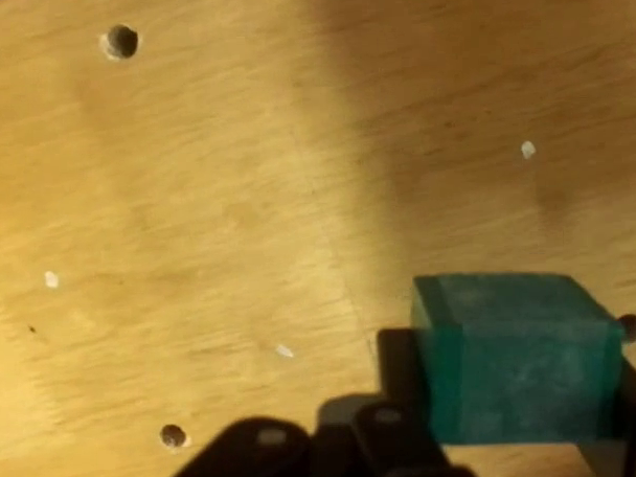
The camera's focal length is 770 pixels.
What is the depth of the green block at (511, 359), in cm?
14.3
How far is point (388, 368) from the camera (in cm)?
14.6
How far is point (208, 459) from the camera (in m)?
0.11
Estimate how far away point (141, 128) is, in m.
0.24
